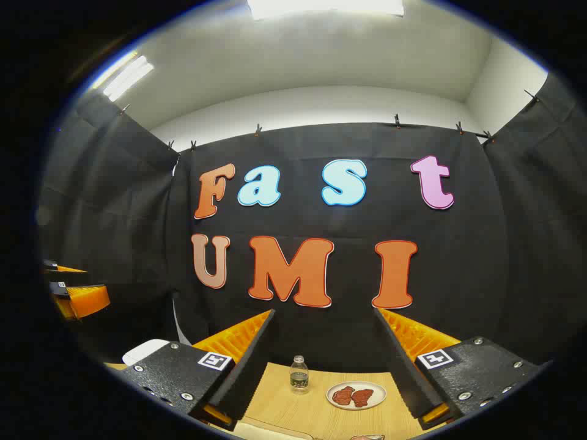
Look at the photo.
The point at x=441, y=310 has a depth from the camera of 0.499m.
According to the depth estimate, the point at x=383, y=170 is 0.738m from the camera.
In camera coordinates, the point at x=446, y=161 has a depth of 0.661m.
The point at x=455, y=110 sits 1.062m from the camera.
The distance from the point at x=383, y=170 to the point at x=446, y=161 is 0.333m.
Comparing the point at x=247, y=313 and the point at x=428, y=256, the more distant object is the point at x=247, y=313.
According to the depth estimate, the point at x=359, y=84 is 1.384m from the camera.
